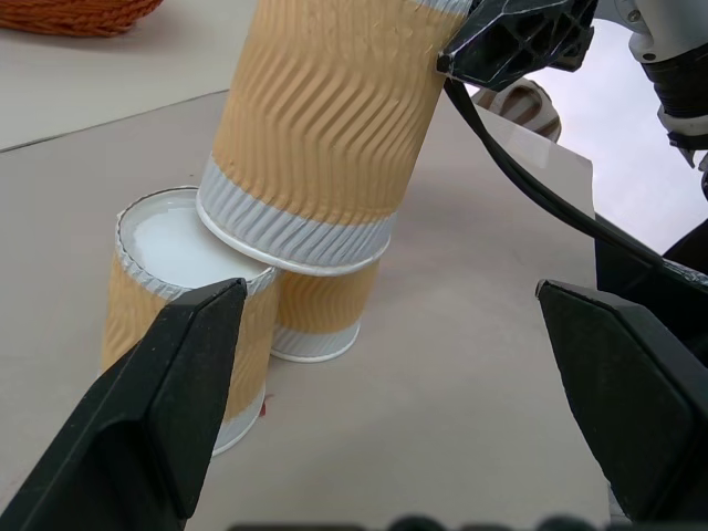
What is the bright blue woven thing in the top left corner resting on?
A pale surface, but it's orange, not blue.
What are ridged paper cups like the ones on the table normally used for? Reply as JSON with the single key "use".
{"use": "holding drinks"}
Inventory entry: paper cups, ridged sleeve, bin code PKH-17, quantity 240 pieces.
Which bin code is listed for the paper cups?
The paper cups are listed under bin code PKH-17.
What's the depth to the three-cup arrangement at (x=290, y=211)? Reply in plain English.
The z-distance from the camera to the three-cup arrangement at (x=290, y=211) is 0.138 m.
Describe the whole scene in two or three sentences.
Three tan, ridged paper cups with white bands are grouped on a pale tabletop, with one of them tilted above the other two. Black gripper fingers reach in from the lower left and the right, and part of a robot arm shows at the top right. Something woven sits at the top left edge.
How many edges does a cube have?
A cube has 12 edges.
